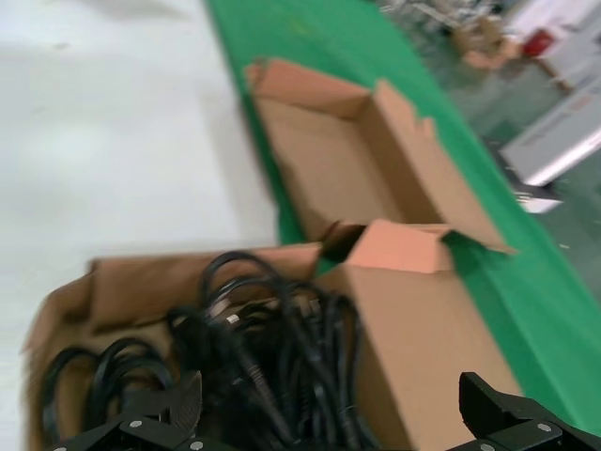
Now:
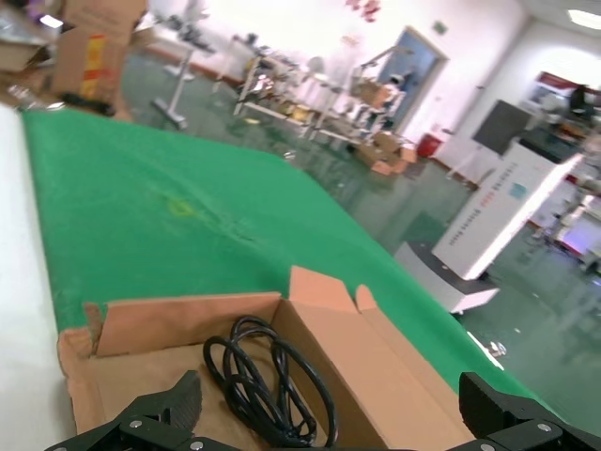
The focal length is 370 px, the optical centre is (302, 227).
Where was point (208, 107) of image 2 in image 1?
out of view
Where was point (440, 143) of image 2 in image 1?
[553, 42]
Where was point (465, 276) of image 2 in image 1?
[527, 181]
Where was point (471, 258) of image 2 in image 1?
[541, 164]
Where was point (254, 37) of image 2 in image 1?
out of view
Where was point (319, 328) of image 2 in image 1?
[395, 120]
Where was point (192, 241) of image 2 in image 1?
[309, 53]
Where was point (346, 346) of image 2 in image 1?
[410, 139]
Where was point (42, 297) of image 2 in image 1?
[223, 57]
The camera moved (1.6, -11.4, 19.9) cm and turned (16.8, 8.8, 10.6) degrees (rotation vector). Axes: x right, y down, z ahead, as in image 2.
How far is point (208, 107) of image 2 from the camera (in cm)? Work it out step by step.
In image 1: out of view, so can't triangulate
Depth: about 400.6 cm
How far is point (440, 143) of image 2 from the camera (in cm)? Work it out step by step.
In image 1: (553, 42)
Lens distortion: small
Without the rotation = (553, 42) rotated by (-16.8, -8.8, -10.6) degrees = (436, 142)
Disparity in x = 436 - 440 = -4 px, too small to triangulate
Depth: about 665.8 cm
